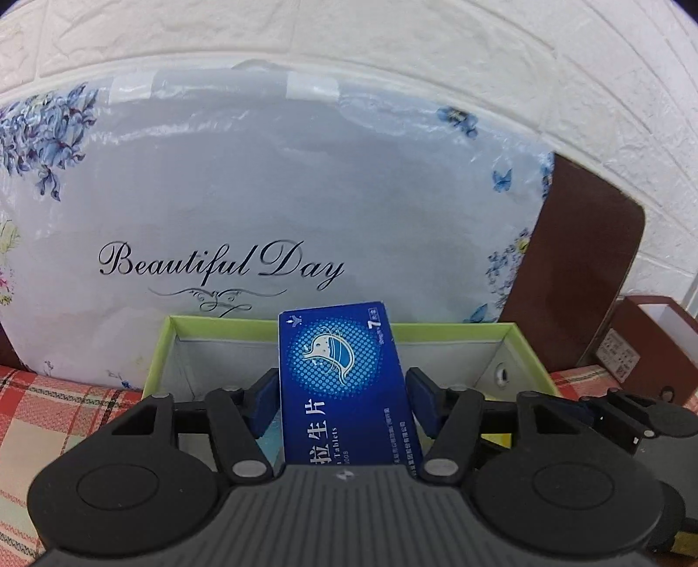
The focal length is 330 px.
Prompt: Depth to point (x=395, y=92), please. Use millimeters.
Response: Approx. 163 millimeters

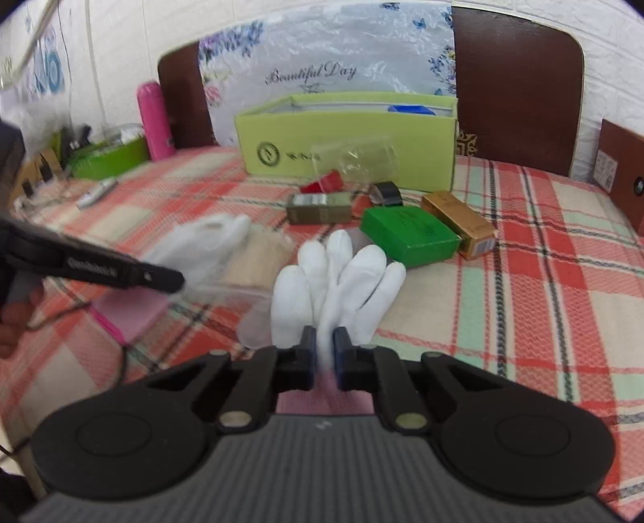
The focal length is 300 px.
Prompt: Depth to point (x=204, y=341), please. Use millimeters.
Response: Approx. 185 millimeters

